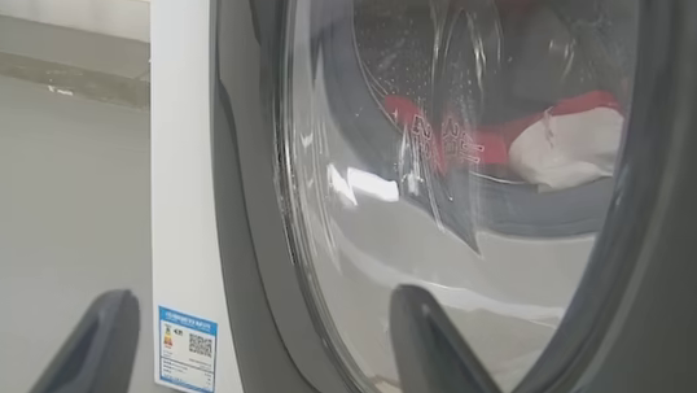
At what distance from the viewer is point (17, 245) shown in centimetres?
87.6

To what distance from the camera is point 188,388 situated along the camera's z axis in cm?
65.6

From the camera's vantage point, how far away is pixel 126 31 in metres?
1.37

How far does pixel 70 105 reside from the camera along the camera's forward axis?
129.8 cm

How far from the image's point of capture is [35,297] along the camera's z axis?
2.569ft

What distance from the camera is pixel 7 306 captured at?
762 millimetres

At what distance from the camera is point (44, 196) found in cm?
99.8

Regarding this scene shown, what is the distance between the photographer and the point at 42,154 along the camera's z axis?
111.5 centimetres

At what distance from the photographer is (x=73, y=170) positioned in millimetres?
1086
